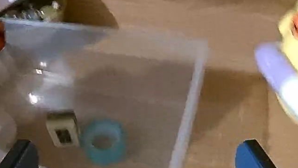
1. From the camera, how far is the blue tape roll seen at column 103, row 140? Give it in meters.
Seen from the camera, the blue tape roll seen at column 103, row 140 lies at a depth of 0.259m.
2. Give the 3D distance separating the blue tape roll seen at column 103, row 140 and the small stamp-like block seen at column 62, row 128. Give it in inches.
In the real scene, the blue tape roll seen at column 103, row 140 and the small stamp-like block seen at column 62, row 128 are separated by 1.6in, point to point.
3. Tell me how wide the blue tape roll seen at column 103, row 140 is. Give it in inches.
The physical width of the blue tape roll seen at column 103, row 140 comes out to 1.7in.
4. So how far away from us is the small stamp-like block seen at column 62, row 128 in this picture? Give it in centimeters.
The small stamp-like block seen at column 62, row 128 appears at a camera distance of 24.5cm.
